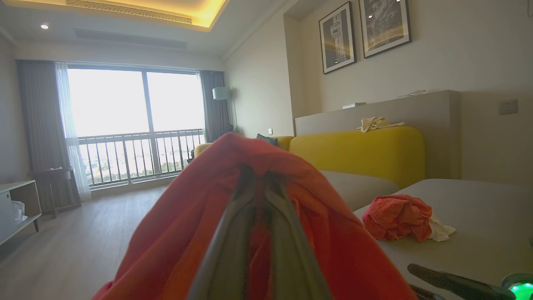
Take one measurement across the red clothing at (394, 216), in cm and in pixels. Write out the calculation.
True size ≈ 16.3 cm
Opposite edges: (362, 216), (428, 218)
Size in the image = √((428 − 362)² + (218 − 216)²) = 66 px
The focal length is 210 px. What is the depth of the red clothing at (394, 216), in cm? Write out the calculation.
Distance = focal length × true size / size in the image = 210 × 16.3 / 66 = 51.9 cm
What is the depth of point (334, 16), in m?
2.20
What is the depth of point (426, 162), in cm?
135.1
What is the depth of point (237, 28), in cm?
307.5
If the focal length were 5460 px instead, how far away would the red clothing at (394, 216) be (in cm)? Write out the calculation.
Distance = focal length × true size / size in the image = 5460 × 16.3 / 66 = 1348.5 cm
